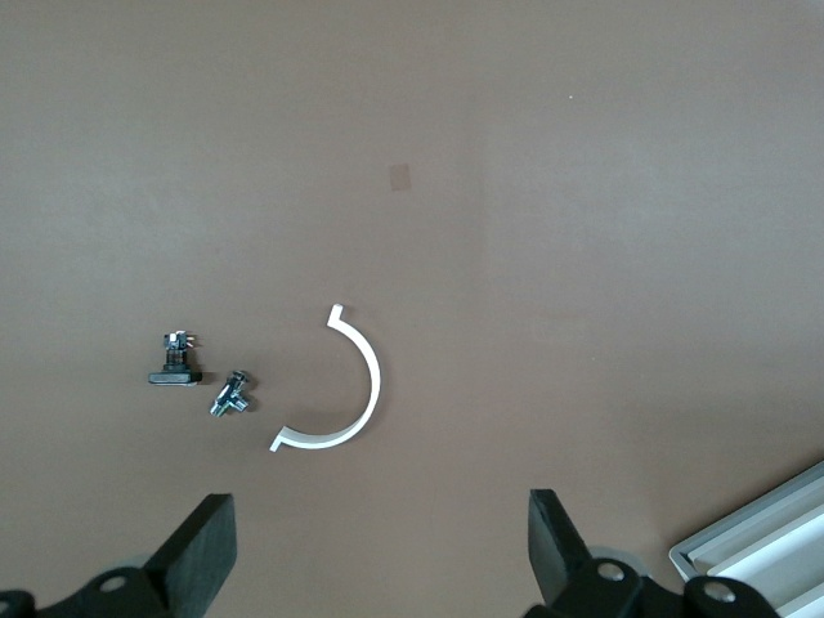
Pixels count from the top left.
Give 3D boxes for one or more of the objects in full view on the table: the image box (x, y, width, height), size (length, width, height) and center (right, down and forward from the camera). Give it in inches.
- white curved plastic strip: [270, 304, 111, 148], [7.6, 3.7, 0.6], [-3.5, 3.9, 23.7] in

